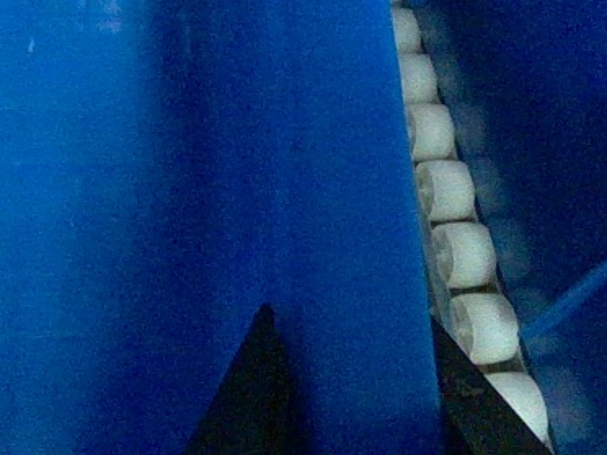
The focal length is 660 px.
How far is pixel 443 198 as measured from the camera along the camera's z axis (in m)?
0.29

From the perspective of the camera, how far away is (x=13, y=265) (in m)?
0.22

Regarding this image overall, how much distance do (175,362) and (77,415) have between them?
3.4 centimetres

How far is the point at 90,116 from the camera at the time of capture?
0.24 meters

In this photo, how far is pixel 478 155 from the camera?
0.30 meters

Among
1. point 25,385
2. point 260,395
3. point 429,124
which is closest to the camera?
point 260,395

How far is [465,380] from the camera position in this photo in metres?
0.08

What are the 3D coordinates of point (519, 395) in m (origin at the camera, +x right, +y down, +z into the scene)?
(0.082, 0.063, 0.254)

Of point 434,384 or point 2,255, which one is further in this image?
point 2,255

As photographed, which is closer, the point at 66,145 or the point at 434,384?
the point at 434,384

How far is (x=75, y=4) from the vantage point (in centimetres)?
25.8

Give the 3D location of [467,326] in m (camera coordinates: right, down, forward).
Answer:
(0.067, 0.040, 0.273)

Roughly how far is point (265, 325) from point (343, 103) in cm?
3.1

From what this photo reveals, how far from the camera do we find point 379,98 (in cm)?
8.5

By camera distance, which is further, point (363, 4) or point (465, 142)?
point (465, 142)

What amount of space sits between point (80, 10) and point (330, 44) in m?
0.20

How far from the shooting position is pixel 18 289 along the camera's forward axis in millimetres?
221

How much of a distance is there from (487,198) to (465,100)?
0.05 metres

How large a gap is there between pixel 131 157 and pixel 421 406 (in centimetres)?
19.0

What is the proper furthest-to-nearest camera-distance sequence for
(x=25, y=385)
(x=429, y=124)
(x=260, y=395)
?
1. (x=429, y=124)
2. (x=25, y=385)
3. (x=260, y=395)

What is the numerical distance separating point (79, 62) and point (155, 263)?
8.8cm

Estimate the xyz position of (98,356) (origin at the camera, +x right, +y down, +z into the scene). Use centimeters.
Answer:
(-6.8, 4.2, 21.8)

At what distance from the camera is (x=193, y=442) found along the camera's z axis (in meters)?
0.07
